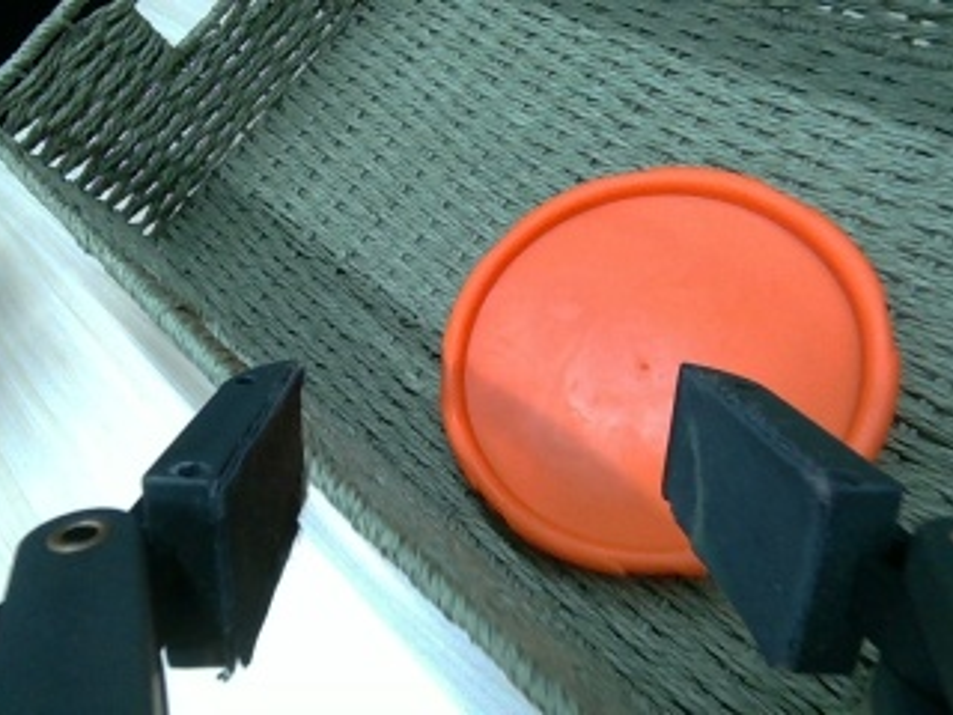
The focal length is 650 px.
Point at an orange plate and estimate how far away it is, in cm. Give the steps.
Position in the image: (671, 266)
Opposite edges: (478, 487), (846, 235)
Size in the image = sqrt((846 - 478)**2 + (487 - 235)**2) = 446 px
Real size ~ 14.9 cm
Distance from the camera = focal length * real size / size in the image = 650 * 14.9 / 446 = 21.7 cm
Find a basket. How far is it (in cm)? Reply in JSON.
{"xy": [290, 165], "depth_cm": 35.3}
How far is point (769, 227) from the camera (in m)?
0.226
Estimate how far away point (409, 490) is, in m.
0.256
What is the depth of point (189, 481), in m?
0.068
